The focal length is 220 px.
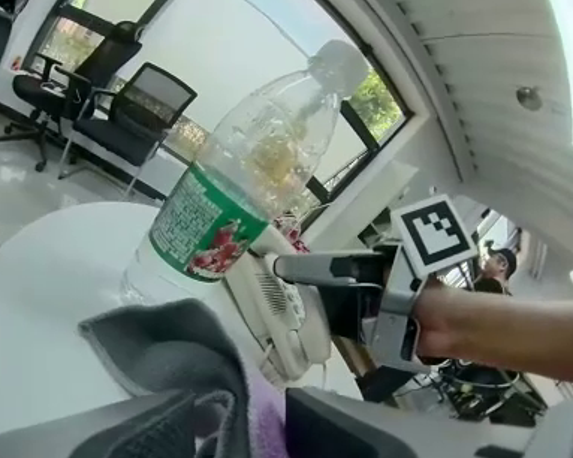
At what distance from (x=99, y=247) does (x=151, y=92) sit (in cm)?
180.8

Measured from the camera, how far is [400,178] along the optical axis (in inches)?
91.80

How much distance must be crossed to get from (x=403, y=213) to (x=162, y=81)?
1.947 m

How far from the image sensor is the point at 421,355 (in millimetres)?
193

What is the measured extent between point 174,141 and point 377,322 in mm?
2476

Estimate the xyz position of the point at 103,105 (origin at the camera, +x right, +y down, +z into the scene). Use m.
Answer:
(-1.610, -1.266, 1.627)

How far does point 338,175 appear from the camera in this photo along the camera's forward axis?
288.8 cm

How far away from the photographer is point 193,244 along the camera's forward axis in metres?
0.134

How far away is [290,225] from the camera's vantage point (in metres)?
2.649

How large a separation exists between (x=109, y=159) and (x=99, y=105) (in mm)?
595

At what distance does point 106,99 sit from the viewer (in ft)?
5.358

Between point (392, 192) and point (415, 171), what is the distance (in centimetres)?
31.6

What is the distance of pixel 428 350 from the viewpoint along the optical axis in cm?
18.9

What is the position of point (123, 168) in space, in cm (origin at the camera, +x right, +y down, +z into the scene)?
(-140.0, -60.7, 168.7)

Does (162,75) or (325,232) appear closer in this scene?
(162,75)

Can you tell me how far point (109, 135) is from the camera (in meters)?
1.166

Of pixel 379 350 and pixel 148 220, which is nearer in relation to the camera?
pixel 379 350

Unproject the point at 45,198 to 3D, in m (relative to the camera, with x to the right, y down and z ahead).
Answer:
(-1.378, -0.270, 0.888)

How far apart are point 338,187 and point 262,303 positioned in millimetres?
2785

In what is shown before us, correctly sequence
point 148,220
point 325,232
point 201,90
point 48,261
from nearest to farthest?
point 48,261, point 148,220, point 201,90, point 325,232

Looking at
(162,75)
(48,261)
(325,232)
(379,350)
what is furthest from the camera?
(325,232)

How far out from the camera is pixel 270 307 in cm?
23.7

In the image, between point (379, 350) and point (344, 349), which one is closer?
point (379, 350)
